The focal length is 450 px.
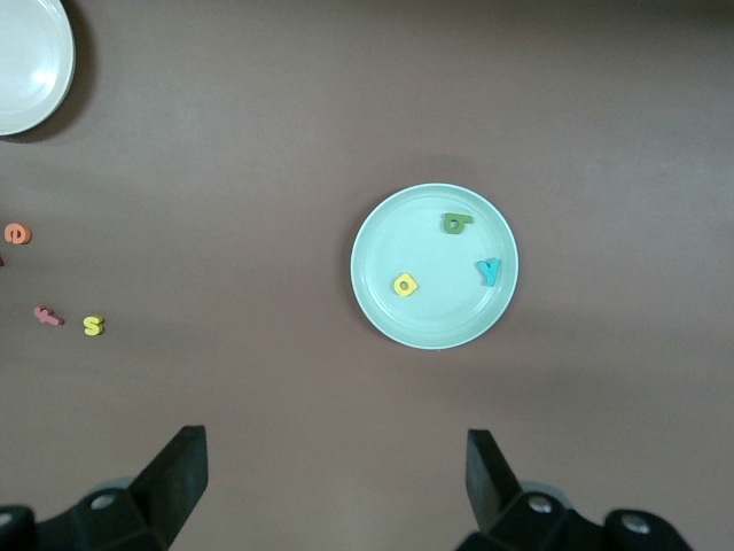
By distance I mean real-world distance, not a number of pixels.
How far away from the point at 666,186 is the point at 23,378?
85.6 cm

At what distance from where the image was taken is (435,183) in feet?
1.757

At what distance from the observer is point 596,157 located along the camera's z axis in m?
0.527

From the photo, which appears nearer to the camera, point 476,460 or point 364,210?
point 476,460

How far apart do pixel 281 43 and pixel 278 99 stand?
63mm

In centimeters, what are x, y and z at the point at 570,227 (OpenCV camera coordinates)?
(24.5, -6.1, 54.0)

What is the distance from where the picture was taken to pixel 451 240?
539 millimetres

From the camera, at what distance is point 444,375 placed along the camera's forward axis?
1.880ft

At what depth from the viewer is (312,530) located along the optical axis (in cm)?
61.3

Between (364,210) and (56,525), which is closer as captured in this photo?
(56,525)

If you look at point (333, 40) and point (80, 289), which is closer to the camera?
point (333, 40)

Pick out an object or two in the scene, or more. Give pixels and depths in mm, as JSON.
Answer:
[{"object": "dark green letter", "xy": [455, 224], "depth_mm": 533}, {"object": "green plate", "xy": [390, 317], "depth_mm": 553}, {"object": "yellow letter", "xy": [407, 285], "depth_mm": 547}, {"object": "beige plate", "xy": [23, 92], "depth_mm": 517}]

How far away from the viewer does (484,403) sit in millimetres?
578

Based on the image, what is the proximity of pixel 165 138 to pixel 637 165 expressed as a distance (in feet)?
1.859

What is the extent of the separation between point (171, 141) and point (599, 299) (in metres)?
0.560

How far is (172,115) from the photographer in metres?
0.526

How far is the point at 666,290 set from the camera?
21.70 inches

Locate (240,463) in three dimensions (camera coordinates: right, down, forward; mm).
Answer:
(-176, 252, 598)
